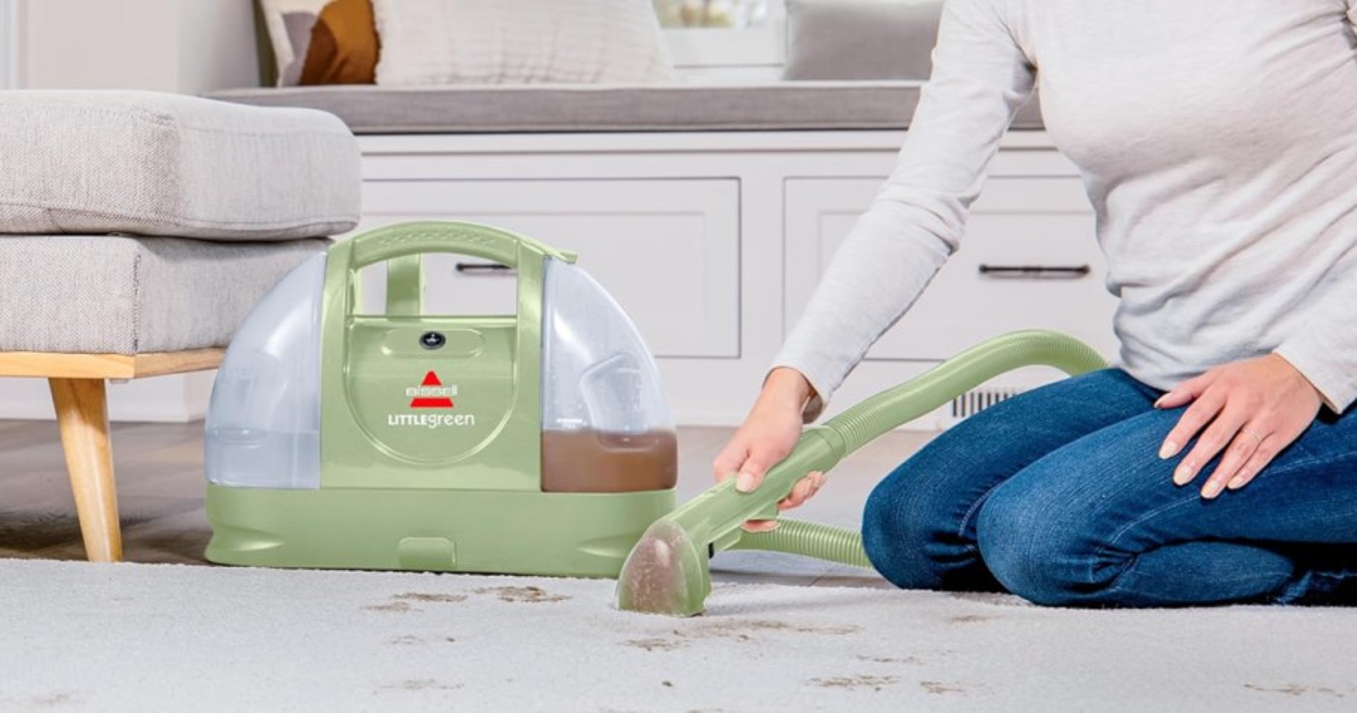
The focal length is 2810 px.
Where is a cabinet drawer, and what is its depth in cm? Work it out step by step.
Location: (609, 241)
Edge pixels: (365, 209), (737, 271)
Size in pixels = sqrt((737 - 365)^2 + (271 - 209)^2) = 377 px
Actual size: about 58.1 cm
Distance from the camera = focal length * actual size / size in pixels = 2810 * 58.1 / 377 = 433.1 cm
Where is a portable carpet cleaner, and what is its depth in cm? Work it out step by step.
Location: (503, 430)
Edge pixels: (213, 416), (1098, 363)
Size in pixels = sqrt((1098 - 213)^2 + (416 - 363)^2) = 887 px
Actual size: about 83.2 cm
Distance from the camera = focal length * actual size / size in pixels = 2810 * 83.2 / 887 = 263.6 cm
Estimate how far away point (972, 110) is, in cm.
246.4
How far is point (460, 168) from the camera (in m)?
4.354
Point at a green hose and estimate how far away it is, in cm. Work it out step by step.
Location: (819, 448)
Edge pixels: (618, 600), (1069, 337)
Size in pixels = sqrt((1069 - 618)^2 + (600 - 337)^2) = 522 px
Actual size: about 44.6 cm
Distance from the camera = focal length * actual size / size in pixels = 2810 * 44.6 / 522 = 240.1 cm
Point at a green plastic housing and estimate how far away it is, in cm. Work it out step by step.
Location: (417, 445)
Edge pixels: (220, 383), (671, 503)
Size in pixels = sqrt((671 - 220)^2 + (503 - 383)^2) = 467 px
Actual size: about 43.8 cm
Distance from the camera = focal length * actual size / size in pixels = 2810 * 43.8 / 467 = 263.6 cm
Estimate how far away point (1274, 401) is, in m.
2.309
